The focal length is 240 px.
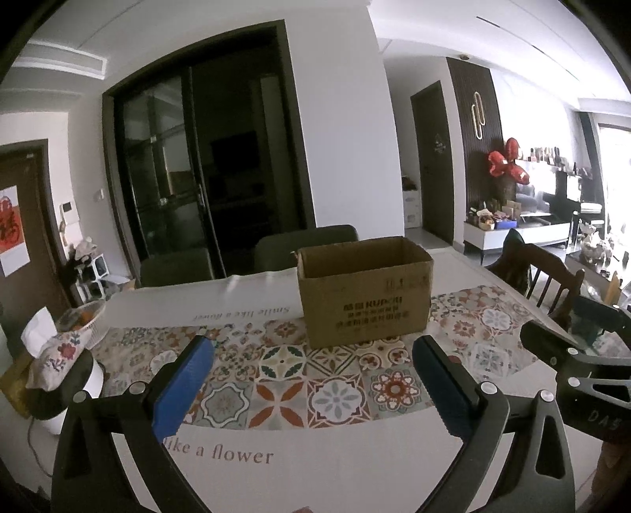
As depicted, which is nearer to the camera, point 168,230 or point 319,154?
point 319,154

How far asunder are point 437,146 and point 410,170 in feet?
3.063

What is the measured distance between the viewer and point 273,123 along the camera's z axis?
1423 mm

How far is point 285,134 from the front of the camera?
4.661 ft

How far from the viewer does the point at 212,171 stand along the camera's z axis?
1.510m

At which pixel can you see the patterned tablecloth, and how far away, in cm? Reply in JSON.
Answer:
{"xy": [283, 378], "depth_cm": 37.7}

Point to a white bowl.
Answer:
[84, 319]

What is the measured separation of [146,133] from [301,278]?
1.869 meters

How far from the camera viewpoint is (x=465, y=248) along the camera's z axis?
7.872 ft

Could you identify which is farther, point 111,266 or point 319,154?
point 111,266

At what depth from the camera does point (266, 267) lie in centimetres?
83.1

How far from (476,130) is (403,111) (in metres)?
1.657

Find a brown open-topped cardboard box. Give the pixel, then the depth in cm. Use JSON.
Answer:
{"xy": [364, 289], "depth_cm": 38.1}

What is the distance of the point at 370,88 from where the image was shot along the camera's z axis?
1.189 metres

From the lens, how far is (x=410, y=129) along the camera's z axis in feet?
10.093

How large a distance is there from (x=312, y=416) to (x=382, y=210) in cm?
141.6

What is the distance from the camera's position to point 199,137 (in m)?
1.395

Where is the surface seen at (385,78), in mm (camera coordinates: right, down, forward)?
(473, -1226, 1159)

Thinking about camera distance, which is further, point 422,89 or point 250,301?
point 422,89

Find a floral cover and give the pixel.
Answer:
[53, 353]

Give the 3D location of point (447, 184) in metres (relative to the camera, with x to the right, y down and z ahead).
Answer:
(1.676, -1.046, 2.553)
